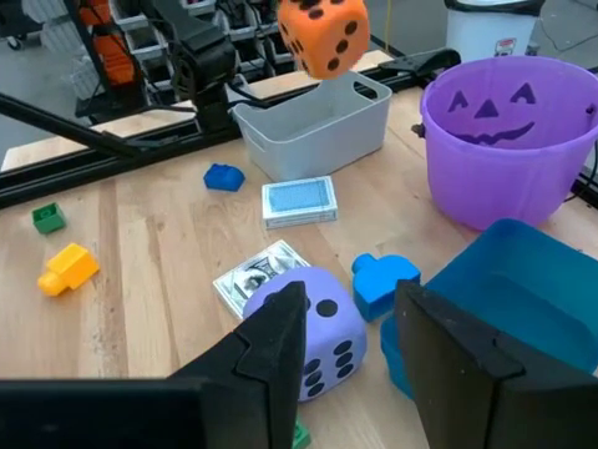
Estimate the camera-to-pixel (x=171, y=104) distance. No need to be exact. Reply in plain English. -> Pixel (x=171, y=104) lies at roughly 7 ft from the camera.
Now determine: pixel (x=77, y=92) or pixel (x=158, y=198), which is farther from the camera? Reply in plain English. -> Of the two, pixel (x=77, y=92) and pixel (x=158, y=198), the farther is pixel (x=77, y=92).
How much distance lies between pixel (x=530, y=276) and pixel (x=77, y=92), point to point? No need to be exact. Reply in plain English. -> The distance of pixel (x=530, y=276) from pixel (x=77, y=92) is about 10 ft.
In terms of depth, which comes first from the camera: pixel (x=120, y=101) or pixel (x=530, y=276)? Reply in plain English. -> Checking pixel (x=120, y=101) against pixel (x=530, y=276), the one with less depth is pixel (x=530, y=276).
